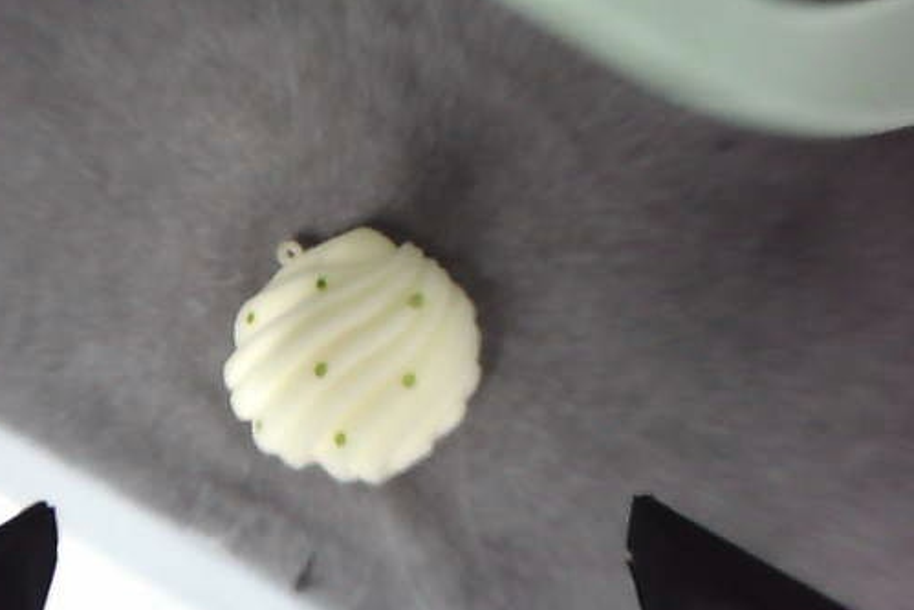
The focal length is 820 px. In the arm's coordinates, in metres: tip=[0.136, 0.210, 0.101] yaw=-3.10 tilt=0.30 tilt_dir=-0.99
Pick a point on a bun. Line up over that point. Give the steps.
Bun: pixel (356, 350)
Where the gripper would land: (384, 442)
Offset right in the image ≈ -0.006 m
Offset up in the image ≈ 0.019 m
Image right, in the arm's axes = (cos(yaw), sin(yaw)) = (cos(-3.10), sin(-3.10)) = (-0.999, -0.042)
Image up, in the arm's axes = (-sin(yaw), cos(yaw)) = (0.042, -0.999)
Move = offset right * image right + offset up * image up = -0.006 * (-0.999, -0.042) + 0.019 * (0.042, -0.999) = (0.007, -0.019) m
New position = tip + move = (0.136, 0.210) + (0.007, -0.019) = (0.143, 0.191) m
Length of the move = sqrt(0.007^2 + (-0.019)^2) = 0.02025 m
Already lined up (within 0.02 m)? 0.02025 >= 0.02, so no
